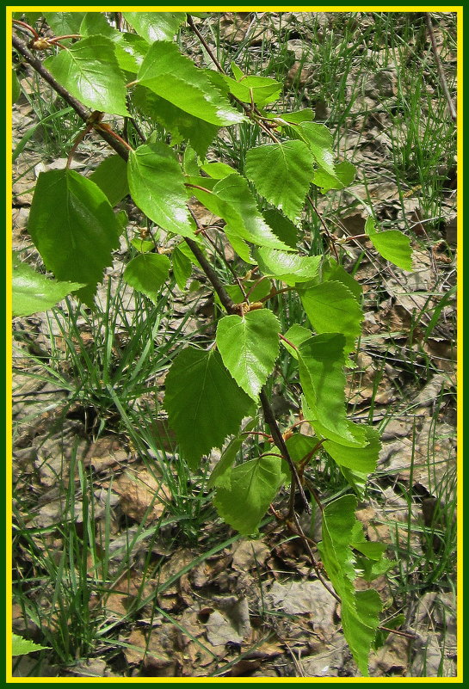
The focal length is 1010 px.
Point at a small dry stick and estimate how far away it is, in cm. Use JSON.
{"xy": [441, 68], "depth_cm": 95.4}
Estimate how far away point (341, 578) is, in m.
0.67
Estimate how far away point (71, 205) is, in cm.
63.8
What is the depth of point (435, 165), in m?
1.28
